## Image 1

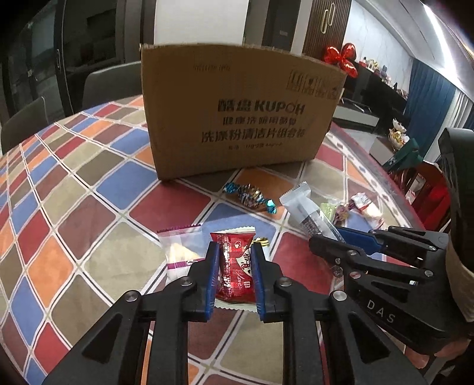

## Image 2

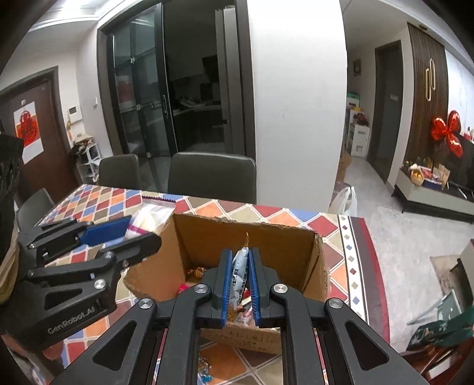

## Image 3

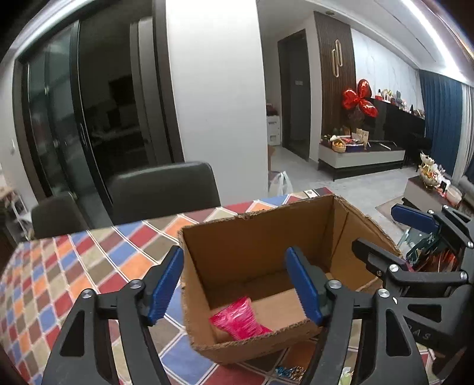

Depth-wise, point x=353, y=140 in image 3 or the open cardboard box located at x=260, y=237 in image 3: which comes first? open cardboard box located at x=260, y=237 in image 3
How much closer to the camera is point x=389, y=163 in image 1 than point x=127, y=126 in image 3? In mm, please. 1917
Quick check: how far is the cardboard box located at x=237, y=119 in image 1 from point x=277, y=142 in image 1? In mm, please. 67
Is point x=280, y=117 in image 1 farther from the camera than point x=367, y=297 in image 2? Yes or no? No
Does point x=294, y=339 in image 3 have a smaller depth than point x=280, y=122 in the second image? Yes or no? Yes
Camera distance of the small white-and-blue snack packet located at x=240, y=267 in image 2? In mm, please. 112
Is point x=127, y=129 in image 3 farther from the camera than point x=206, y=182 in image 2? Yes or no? Yes
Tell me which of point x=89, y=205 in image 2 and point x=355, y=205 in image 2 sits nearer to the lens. point x=89, y=205 in image 2
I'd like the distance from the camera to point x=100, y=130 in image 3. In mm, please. 2239
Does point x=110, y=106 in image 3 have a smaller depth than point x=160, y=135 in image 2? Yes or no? No
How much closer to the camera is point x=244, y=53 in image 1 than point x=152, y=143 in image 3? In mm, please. 1168
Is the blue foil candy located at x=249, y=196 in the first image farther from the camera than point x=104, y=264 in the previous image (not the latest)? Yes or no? Yes
